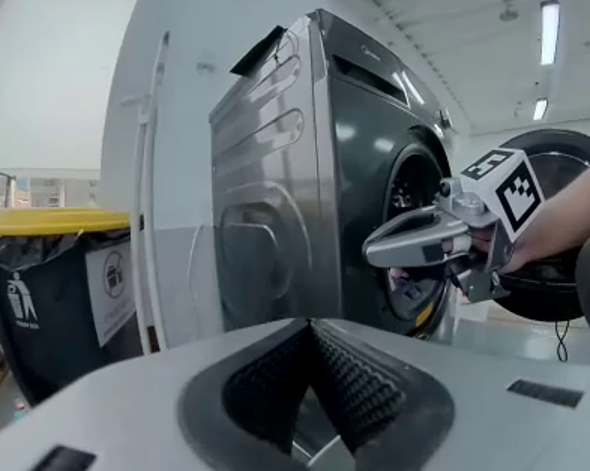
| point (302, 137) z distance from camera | 29cm |
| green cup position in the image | green cup not found |
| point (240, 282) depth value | 52cm |
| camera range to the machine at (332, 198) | 27cm |
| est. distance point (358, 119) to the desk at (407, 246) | not in view |
